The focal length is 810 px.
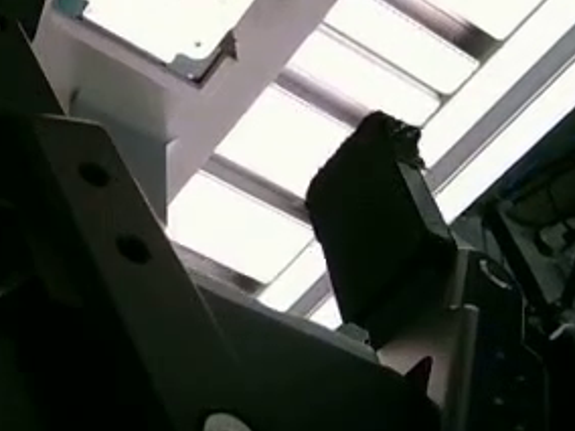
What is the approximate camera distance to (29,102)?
93 millimetres

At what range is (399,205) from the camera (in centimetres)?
13.5

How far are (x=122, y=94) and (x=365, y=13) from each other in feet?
0.249

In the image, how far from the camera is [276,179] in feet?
0.903

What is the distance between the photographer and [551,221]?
4.419 feet

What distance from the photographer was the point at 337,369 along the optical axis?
0.091 m

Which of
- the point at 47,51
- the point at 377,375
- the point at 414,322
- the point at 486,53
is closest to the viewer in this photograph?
the point at 377,375

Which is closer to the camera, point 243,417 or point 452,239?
point 243,417

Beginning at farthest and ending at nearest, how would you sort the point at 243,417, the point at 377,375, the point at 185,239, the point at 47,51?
the point at 185,239, the point at 47,51, the point at 377,375, the point at 243,417

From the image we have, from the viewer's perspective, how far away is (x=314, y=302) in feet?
1.038

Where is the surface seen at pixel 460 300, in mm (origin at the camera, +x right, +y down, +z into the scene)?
(22, 11, 112)

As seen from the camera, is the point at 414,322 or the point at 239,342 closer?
the point at 239,342

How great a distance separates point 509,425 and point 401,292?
3.9cm

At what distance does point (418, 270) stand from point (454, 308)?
0.017m

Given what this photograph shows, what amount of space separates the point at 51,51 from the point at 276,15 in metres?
0.066

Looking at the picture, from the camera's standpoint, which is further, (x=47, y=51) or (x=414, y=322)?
(x=47, y=51)

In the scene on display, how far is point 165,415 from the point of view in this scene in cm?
6.4

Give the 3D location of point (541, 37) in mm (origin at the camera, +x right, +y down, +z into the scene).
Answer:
(76, -54, 253)

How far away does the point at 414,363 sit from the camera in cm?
10.8

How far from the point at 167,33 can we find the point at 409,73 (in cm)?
8.3

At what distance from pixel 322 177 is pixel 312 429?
0.256 feet

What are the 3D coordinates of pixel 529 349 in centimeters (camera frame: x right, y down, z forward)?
(2.9, 1.6, 10.9)

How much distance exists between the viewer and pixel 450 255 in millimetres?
128
